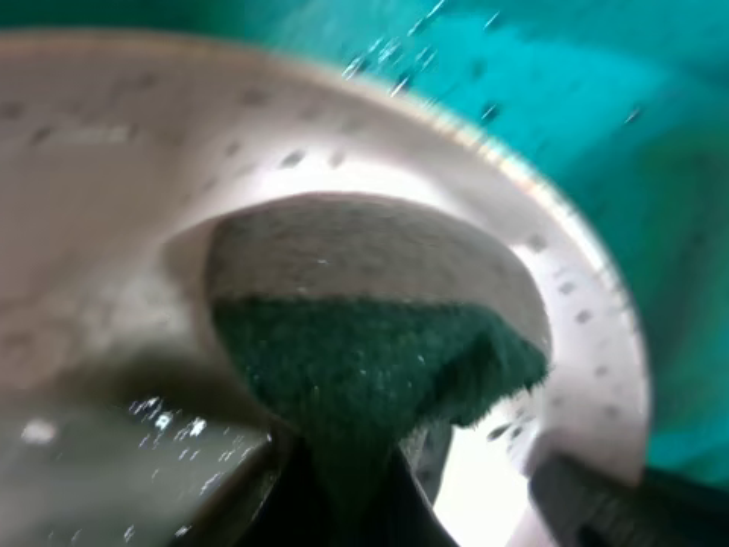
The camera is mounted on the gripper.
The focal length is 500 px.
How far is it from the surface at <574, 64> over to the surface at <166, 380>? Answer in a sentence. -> The surface at <574, 64> and the surface at <166, 380> are 9.2 centimeters apart.
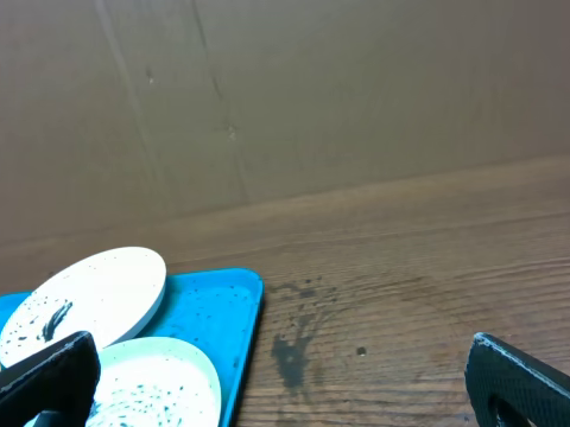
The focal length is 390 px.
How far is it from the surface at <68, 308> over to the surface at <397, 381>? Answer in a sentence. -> The surface at <68, 308> and the surface at <397, 381> are 37.6 centimeters apart.
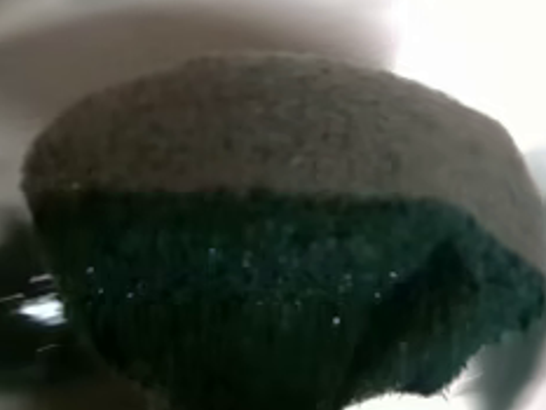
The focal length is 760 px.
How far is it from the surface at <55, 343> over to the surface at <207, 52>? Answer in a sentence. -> The surface at <55, 343> and the surface at <207, 52> are 5.1 centimeters apart.
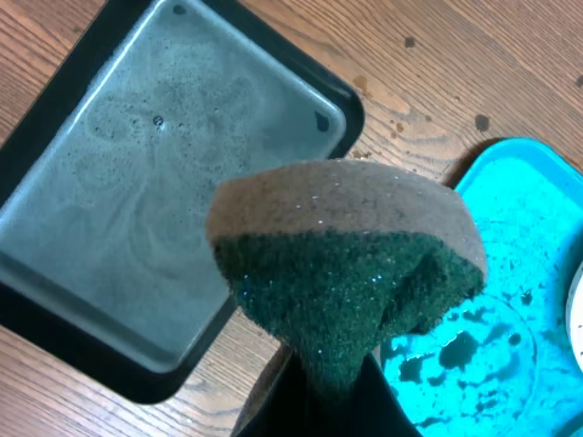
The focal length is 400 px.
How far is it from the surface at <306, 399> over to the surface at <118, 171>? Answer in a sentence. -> The surface at <306, 399> and the surface at <118, 171> are 27.9 centimeters apart.
